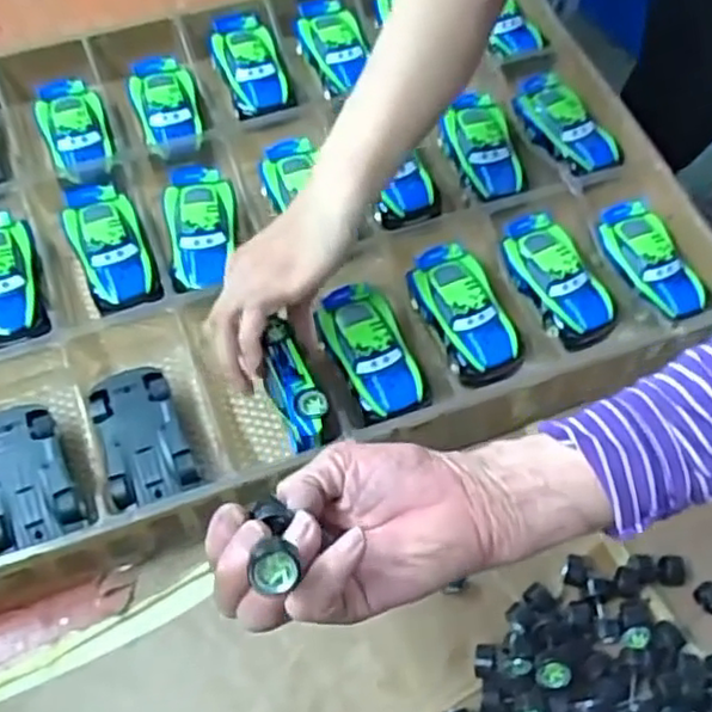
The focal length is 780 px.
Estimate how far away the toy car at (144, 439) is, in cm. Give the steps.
Edge pixels: (119, 372), (161, 500)
True size ≈ 9.3 cm
Size in pixels = sqrt((161 - 119)^2 + (500 - 372)^2) = 135 px
Distance from the camera = focal length * true size / size in pixels = 780 * 9.3 / 135 = 53.7 cm
